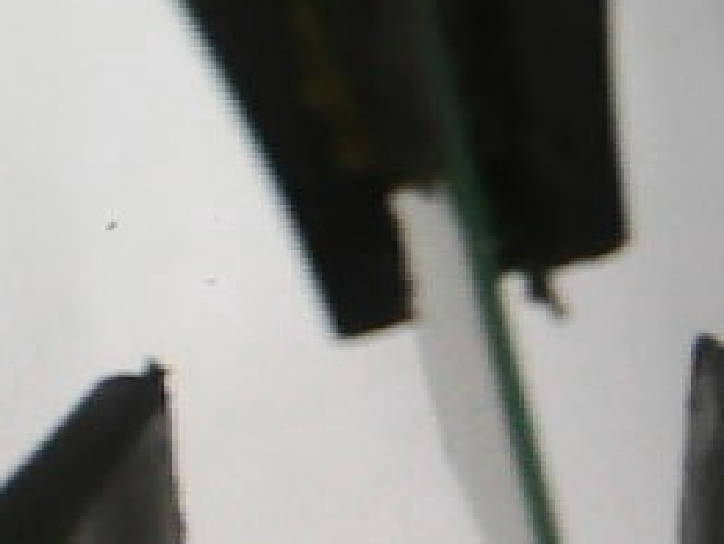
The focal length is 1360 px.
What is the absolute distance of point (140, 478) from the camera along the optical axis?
10.4 cm

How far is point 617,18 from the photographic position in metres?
0.332

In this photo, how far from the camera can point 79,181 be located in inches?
12.19

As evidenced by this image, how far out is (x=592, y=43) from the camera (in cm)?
6.8

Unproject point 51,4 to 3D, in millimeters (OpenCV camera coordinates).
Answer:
(-74, -63, 322)

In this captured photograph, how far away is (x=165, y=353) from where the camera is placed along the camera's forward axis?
0.299 metres

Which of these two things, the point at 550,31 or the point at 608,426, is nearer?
the point at 550,31

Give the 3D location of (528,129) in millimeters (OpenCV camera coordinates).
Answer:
(9, -7, 72)

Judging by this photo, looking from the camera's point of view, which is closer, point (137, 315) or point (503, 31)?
point (503, 31)

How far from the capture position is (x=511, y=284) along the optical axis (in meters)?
0.309

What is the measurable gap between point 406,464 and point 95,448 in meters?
0.200

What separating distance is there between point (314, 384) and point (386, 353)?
0.017m

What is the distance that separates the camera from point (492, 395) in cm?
9.9

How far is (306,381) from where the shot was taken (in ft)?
0.983

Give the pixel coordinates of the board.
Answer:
(536, 523)

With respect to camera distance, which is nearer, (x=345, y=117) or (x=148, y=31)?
(x=345, y=117)
